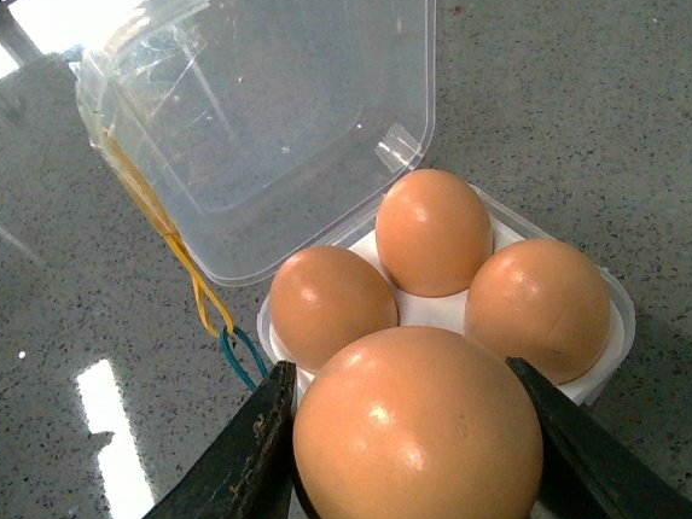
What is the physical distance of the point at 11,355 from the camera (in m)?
0.243

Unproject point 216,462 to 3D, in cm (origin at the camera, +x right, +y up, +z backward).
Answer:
(-1.9, -2.9, -6.8)

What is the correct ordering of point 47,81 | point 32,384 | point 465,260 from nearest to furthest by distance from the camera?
point 465,260
point 32,384
point 47,81

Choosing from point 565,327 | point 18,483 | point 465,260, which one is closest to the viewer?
point 565,327

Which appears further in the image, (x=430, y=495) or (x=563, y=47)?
(x=563, y=47)

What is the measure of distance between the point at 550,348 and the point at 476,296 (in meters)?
0.024

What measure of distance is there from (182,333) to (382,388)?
167 mm

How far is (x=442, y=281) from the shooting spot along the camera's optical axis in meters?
0.156

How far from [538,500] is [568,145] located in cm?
19.7

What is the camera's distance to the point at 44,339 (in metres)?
0.244

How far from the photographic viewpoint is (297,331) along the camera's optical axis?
144 mm

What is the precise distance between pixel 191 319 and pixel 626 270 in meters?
0.186

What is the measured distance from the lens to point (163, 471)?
0.183 meters

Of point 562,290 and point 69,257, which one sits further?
point 69,257

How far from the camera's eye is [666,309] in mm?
170

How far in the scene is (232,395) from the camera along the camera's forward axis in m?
0.194

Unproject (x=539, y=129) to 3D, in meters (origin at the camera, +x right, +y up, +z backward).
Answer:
(0.098, 0.066, -0.244)

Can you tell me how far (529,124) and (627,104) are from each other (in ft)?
0.155

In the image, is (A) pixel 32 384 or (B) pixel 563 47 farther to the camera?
(B) pixel 563 47

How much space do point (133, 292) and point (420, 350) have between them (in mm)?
206

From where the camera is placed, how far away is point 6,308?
10.53 inches

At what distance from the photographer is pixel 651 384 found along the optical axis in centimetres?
15.6

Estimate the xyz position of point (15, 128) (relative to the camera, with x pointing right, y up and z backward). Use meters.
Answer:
(-0.283, 0.112, -0.412)
